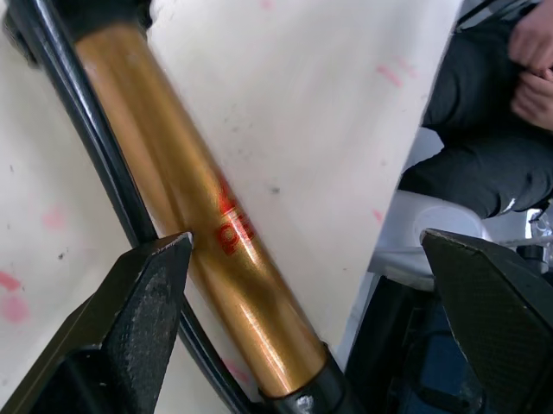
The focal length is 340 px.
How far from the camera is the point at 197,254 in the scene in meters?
0.113

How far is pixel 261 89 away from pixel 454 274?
0.394ft

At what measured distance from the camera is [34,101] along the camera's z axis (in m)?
0.110

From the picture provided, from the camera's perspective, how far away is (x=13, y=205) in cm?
10.6

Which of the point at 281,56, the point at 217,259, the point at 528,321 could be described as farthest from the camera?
the point at 281,56

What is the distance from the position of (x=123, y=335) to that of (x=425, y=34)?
290 mm

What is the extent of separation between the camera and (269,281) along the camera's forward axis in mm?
117

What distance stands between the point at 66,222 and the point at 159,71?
61 millimetres

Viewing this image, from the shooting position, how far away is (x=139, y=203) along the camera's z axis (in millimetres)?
96

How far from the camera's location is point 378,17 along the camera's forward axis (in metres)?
0.229

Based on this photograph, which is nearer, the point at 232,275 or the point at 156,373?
the point at 156,373

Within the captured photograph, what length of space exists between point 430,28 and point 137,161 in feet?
0.855

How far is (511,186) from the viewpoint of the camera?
0.610 metres

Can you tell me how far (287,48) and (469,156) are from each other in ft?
1.805

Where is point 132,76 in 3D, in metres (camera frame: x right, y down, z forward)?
(-0.046, -0.043, 0.111)

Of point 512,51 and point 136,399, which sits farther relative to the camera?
point 512,51

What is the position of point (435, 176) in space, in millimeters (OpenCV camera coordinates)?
(276, -53, 576)

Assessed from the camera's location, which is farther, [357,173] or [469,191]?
[469,191]

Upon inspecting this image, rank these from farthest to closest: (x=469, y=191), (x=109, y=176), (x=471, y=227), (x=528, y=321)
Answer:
(x=469, y=191) > (x=471, y=227) > (x=109, y=176) > (x=528, y=321)

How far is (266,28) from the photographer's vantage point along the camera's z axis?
174 millimetres

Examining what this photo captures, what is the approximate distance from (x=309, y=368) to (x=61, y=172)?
10.8cm

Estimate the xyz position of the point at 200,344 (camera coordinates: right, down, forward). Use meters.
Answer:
(-0.023, 0.043, 0.107)

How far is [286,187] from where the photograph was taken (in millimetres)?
160
